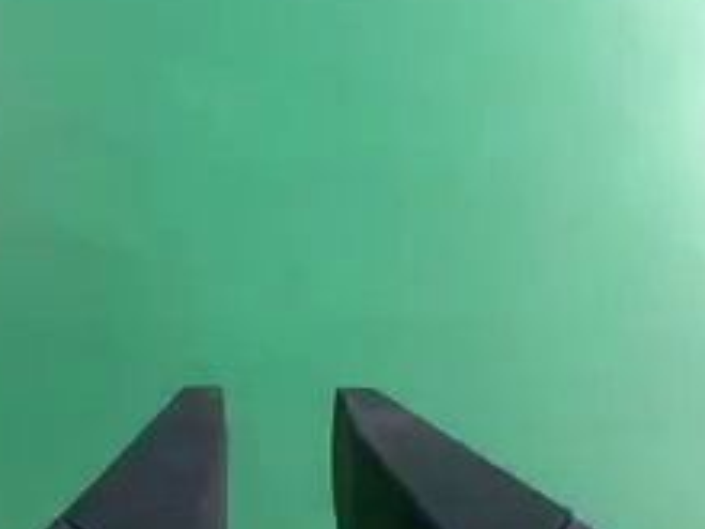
Input: How far is the spot at pixel [213, 428] from where the picture was taken?
Output: 0.093 metres.
Input: I'd like the distance from the camera to the spot at pixel [463, 43].
Output: 0.222 metres.
Input: Need the farther of the spot at pixel [104, 453] and the spot at pixel [645, 492] from the camera.
Output: The spot at pixel [645, 492].
Input: distance from camera to the spot at pixel [30, 117]?
Output: 0.181 metres.
Input: Estimate the distance between the camera and the spot at pixel [328, 120].
Output: 0.207 metres.
Input: Tell me the distance from the viewpoint to the spot at pixel [318, 100].
Output: 0.206 metres.
